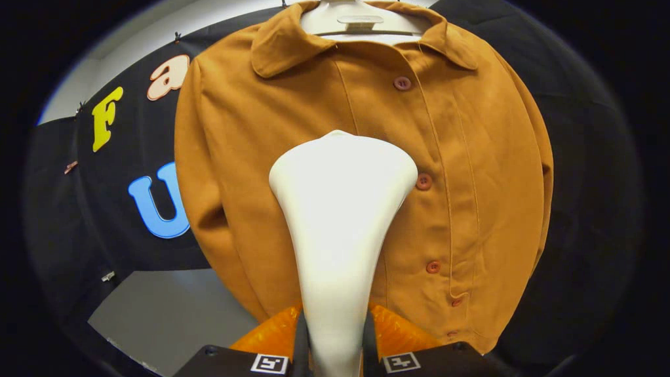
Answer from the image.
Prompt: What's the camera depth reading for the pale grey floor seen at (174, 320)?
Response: About 21.9 cm

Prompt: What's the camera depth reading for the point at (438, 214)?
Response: About 18.7 cm

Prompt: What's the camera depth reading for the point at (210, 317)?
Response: About 23.9 cm

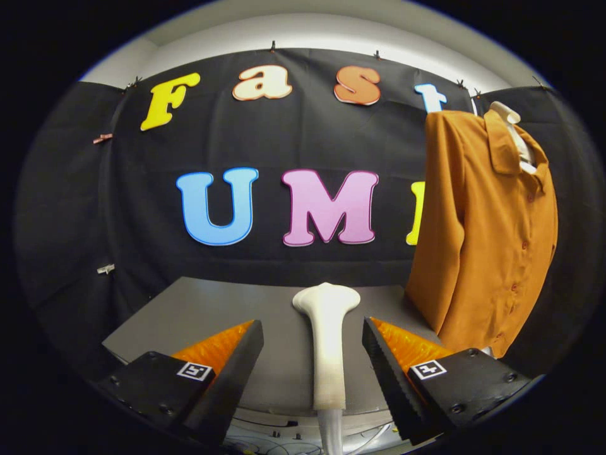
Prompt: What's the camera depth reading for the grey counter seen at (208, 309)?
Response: About 33.7 cm

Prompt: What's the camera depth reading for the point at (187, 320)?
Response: About 29.9 cm

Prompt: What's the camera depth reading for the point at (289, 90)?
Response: About 65.2 cm

